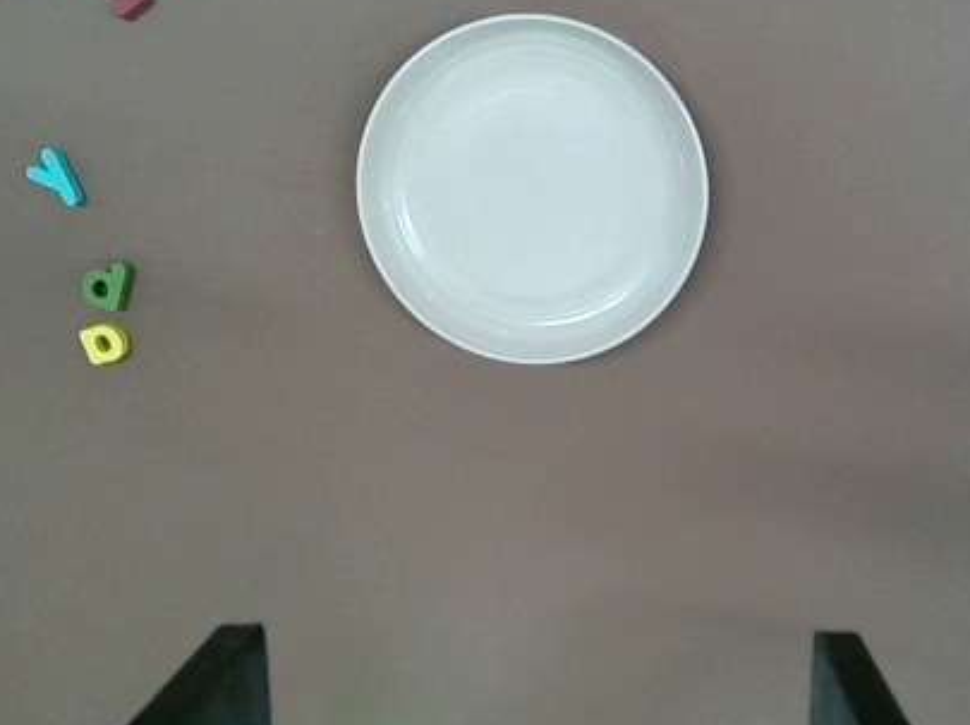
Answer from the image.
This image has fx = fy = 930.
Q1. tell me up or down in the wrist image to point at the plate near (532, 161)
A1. Up

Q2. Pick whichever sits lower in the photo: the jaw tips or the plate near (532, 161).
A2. The jaw tips

